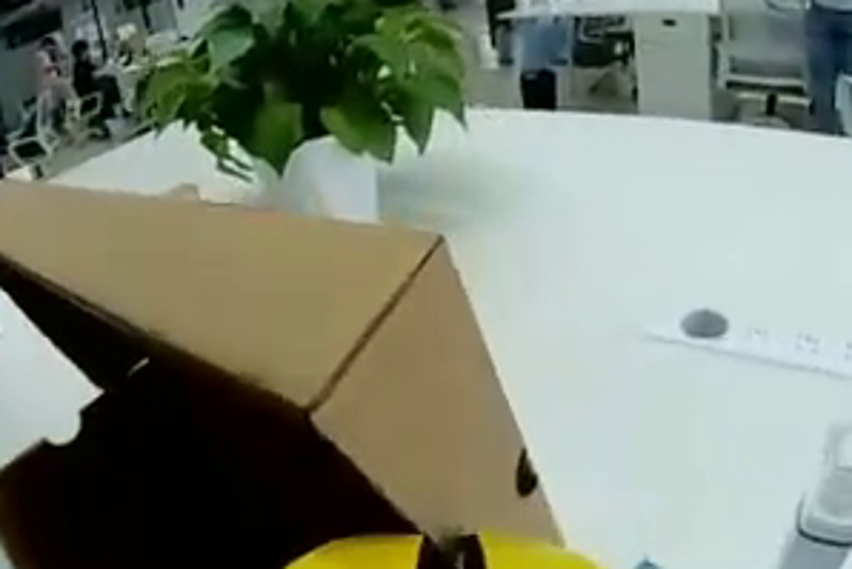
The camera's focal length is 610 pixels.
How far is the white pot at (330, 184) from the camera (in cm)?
73.8
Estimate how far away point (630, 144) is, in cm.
88.2
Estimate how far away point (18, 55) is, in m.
4.940
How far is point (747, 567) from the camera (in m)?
0.259
